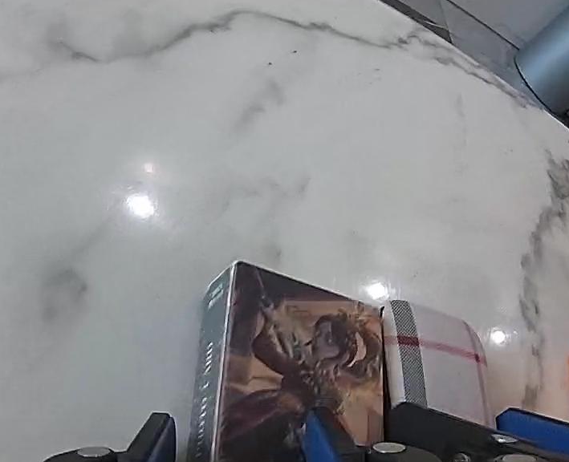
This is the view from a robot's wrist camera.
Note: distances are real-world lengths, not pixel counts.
[INFO] point-to-point distance pixel 123,339–pixel 367,432: 7.8 cm
[INFO] viewer distance to pixel 152,441: 11.9 cm
[INFO] depth to pixel 95,185: 19.3 cm
[INFO] pixel 123,339 depth estimate: 17.1 cm
[INFO] camera proximity pixel 111,446 vs pixel 514,374: Pixel 111,446
[INFO] measured depth of pixel 83,407: 15.3 cm
[INFO] pixel 367,432 z-depth: 17.1 cm
